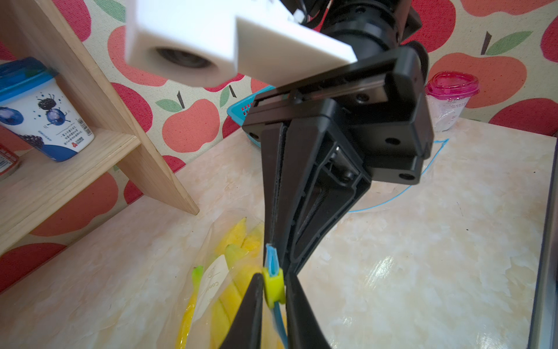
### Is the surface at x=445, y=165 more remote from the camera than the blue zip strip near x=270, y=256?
yes

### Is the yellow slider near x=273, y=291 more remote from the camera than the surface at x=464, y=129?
no

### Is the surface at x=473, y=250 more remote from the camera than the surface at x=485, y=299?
yes

